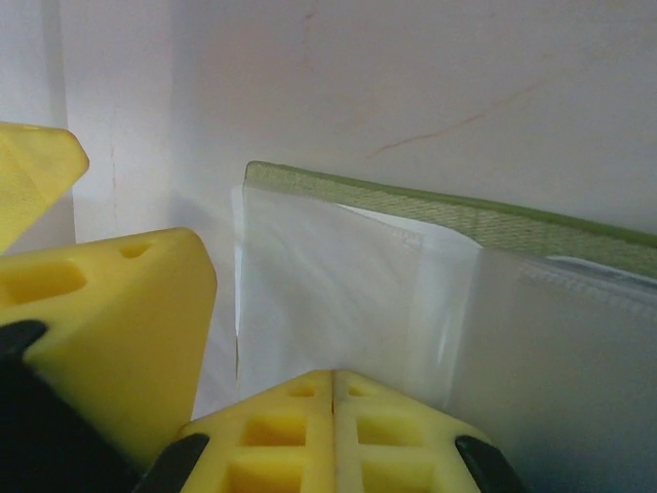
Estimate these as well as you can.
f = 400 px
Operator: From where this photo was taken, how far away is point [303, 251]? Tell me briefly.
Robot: Looks like 11.9 centimetres.
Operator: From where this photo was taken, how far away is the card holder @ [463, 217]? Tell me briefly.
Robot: Looks like 7.7 centimetres.
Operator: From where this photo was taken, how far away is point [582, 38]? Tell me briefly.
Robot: Looks like 5.9 centimetres.
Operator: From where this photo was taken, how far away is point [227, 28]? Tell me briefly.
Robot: Looks like 14.0 centimetres.
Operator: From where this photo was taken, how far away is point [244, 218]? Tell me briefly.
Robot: Looks like 14.4 centimetres.
